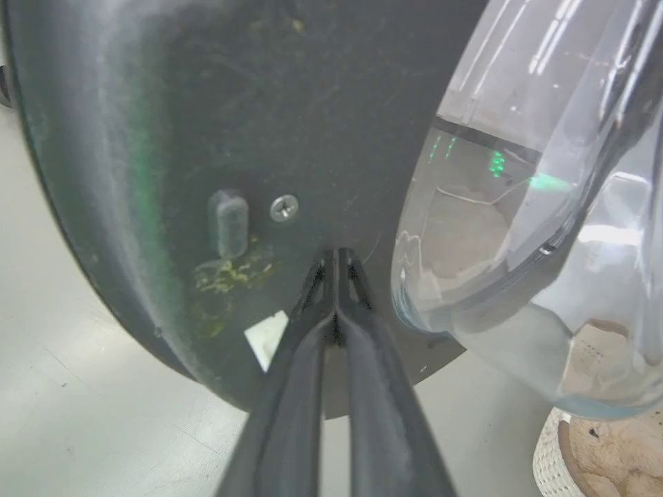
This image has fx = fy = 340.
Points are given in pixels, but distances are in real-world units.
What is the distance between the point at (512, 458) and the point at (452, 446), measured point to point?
roughly 88 millimetres
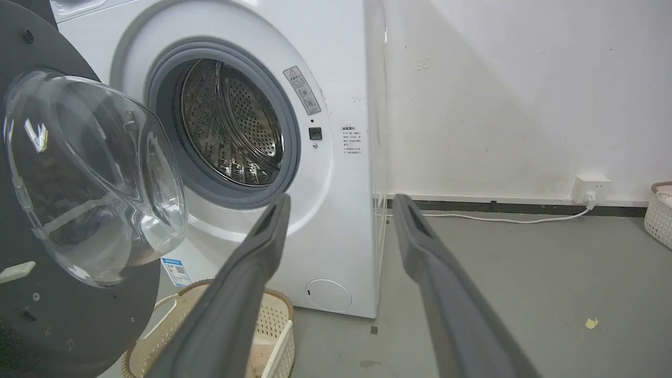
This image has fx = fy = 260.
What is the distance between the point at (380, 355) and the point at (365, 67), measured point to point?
roughly 588 millimetres
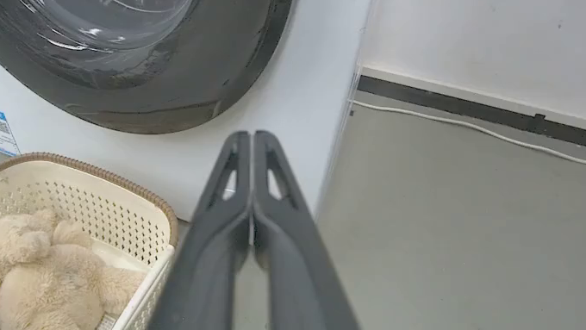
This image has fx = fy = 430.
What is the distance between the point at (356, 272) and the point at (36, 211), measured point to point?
roughly 503 millimetres
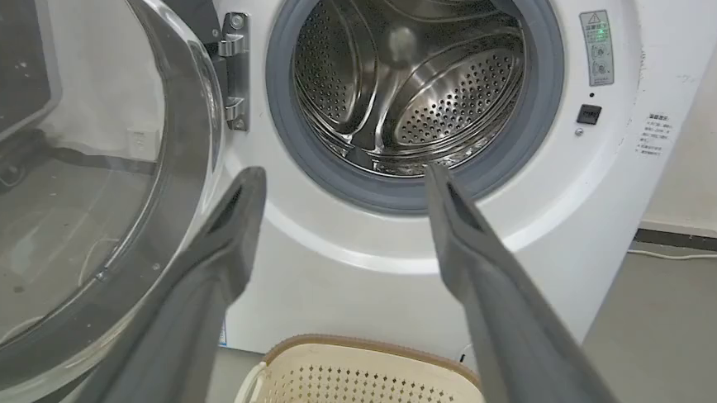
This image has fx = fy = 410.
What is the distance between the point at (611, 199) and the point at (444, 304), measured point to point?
roughly 253 millimetres
